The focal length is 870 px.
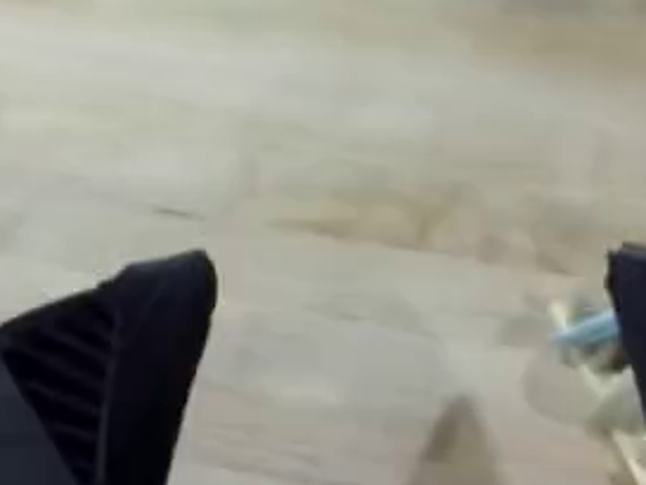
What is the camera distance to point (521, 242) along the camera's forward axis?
47.8cm

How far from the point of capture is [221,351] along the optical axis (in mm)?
495

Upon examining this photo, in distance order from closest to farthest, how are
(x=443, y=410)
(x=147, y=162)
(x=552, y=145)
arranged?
(x=443, y=410) < (x=552, y=145) < (x=147, y=162)

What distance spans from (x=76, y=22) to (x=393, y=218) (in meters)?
0.260

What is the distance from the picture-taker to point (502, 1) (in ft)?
1.744

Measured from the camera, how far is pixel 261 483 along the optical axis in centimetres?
46.7

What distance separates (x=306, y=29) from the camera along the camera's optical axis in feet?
1.812

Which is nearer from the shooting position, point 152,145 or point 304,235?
point 304,235

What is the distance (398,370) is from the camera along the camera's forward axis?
47.0 cm

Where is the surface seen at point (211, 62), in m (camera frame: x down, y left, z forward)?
(-0.115, 0.070, 0.558)

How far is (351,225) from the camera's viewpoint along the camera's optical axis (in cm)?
50.2

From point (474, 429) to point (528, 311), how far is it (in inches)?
2.75

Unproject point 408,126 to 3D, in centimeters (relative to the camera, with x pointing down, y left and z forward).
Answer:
(-7.0, -5.2, 51.6)

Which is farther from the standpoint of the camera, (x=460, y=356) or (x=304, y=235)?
(x=304, y=235)

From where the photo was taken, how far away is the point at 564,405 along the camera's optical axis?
0.446m

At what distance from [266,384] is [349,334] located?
5.3cm

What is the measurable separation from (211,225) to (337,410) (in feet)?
0.439

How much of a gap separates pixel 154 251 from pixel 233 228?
0.048m

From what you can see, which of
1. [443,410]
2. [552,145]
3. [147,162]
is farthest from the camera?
[147,162]

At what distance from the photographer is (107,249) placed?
1.736 ft

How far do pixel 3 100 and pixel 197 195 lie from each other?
6.07 inches

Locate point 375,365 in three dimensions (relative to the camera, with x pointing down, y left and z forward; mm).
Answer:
(67, -29, 474)

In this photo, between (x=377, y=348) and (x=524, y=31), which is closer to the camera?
(x=377, y=348)
